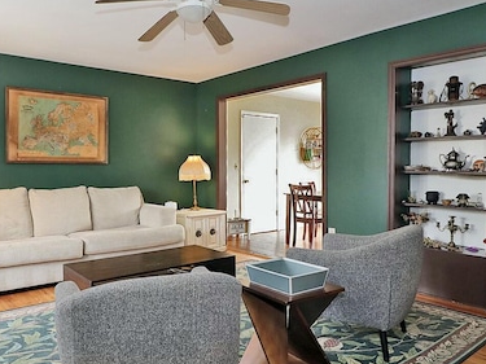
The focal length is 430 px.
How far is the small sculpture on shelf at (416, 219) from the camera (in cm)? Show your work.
Edge pixels: (400, 217), (430, 215)
Real size ≈ 27.6 cm
Apparent size = √((430 − 400)² + (217 − 215)²) = 30 px
Distance = focal length × real size ÷ apparent size = 430 × 27.6 ÷ 30 = 395.6 cm
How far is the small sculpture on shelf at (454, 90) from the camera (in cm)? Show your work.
Edge pixels: (455, 75), (450, 101)
Real size ≈ 22.9 cm
Apparent size = √((455 − 450)² + (101 − 75)²) = 26 px
Distance = focal length × real size ÷ apparent size = 430 × 22.9 ÷ 26 = 378.7 cm
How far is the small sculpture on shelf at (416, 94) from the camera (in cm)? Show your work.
Edge pixels: (417, 80), (417, 104)
Real size ≈ 22.1 cm
Apparent size = 104 − 80 = 24 px
Distance = focal length × real size ÷ apparent size = 430 × 22.1 ÷ 24 = 396.0 cm
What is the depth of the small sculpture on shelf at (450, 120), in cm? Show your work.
Edge pixels: (449, 109), (451, 136)
Real size ≈ 23.6 cm
Apparent size = √((451 − 449)² + (136 − 109)²) = 27 px
Distance = focal length × real size ÷ apparent size = 430 × 23.6 ÷ 27 = 375.9 cm
